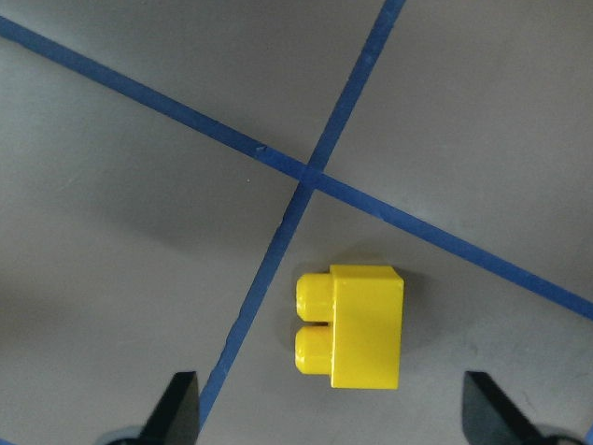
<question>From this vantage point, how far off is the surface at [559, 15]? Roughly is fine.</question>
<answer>About 243 mm.</answer>
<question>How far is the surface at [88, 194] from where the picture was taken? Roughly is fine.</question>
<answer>About 253 mm.</answer>
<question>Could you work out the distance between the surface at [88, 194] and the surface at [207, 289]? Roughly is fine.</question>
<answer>About 89 mm.</answer>
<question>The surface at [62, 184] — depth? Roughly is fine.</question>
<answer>About 252 mm.</answer>
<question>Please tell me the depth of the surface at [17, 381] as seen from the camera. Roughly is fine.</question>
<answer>About 268 mm.</answer>
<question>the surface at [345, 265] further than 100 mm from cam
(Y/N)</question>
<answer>Y.</answer>
